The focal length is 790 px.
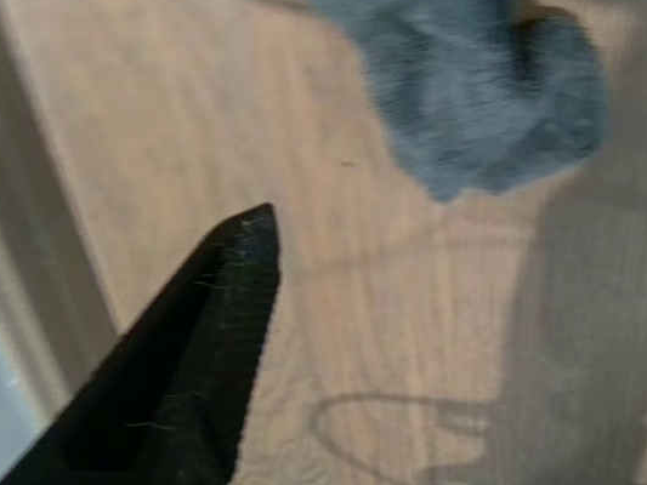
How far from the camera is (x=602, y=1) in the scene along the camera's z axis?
1.077ft

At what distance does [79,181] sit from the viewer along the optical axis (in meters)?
0.45

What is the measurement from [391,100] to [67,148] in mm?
208

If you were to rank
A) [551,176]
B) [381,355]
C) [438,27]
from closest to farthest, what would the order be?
1. [438,27]
2. [551,176]
3. [381,355]

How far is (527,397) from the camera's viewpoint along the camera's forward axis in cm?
47.2

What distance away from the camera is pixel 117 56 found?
1.326 feet

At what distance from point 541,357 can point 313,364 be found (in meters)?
0.14

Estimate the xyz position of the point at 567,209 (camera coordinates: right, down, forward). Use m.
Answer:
(0.125, -0.017, 0.391)

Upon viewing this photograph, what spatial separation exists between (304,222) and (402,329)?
0.09 m

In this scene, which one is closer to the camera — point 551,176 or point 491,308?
point 551,176

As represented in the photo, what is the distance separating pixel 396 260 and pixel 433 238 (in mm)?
27

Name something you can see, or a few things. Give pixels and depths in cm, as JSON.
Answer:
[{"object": "cloth", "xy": [446, 34], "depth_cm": 27.1}]

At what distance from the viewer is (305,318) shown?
47.7cm

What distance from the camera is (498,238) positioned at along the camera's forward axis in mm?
411

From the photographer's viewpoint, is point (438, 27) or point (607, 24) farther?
point (607, 24)

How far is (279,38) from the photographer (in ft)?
1.24

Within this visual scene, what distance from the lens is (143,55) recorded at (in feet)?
1.31

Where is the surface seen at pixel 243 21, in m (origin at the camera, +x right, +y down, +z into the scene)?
(-0.034, -0.100, 0.377)
